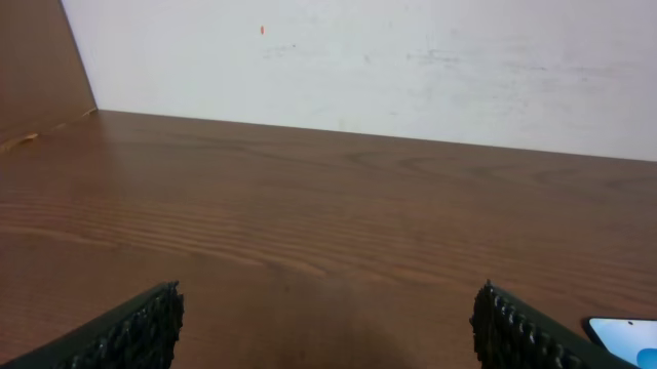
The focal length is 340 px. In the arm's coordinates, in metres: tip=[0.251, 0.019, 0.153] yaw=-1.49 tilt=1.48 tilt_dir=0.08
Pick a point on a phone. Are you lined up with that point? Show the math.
Phone: at (626, 336)
Where the gripper would land, going straight down: below the image
Gap right in the image ~ 0.247 m
Gap up in the image ~ 0.102 m
Image right, in the arm's axes = (cos(yaw), sin(yaw)) = (cos(-1.49), sin(-1.49)) = (0.081, -0.997)
Image up, in the arm's axes = (-sin(yaw), cos(yaw)) = (0.997, 0.081)
Move = gap right * image right + gap up * image up = 0.247 * (0.081, -0.997) + 0.102 * (0.997, 0.081) = (0.122, -0.238) m
New position = tip + move = (0.251, 0.019) + (0.122, -0.238) = (0.373, -0.219) m
Length of the move = sqrt(0.122**2 + (-0.238)**2) = 0.267 m
Lined up (within 0.02 m)? 0.267 >= 0.02, so no
